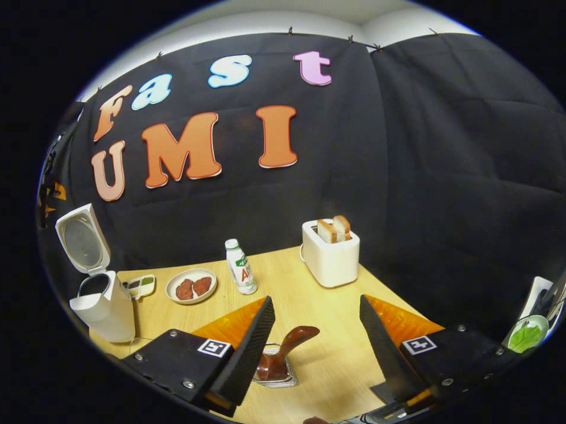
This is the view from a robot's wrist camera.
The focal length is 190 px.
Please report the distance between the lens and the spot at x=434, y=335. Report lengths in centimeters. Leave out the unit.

4.9

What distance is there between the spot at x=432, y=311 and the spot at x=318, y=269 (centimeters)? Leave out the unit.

68.0

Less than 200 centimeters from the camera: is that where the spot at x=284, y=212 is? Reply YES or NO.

YES

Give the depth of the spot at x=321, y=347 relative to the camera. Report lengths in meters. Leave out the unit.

0.288

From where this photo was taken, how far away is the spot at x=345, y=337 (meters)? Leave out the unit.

0.302

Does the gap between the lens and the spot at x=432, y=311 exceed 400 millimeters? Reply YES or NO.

YES

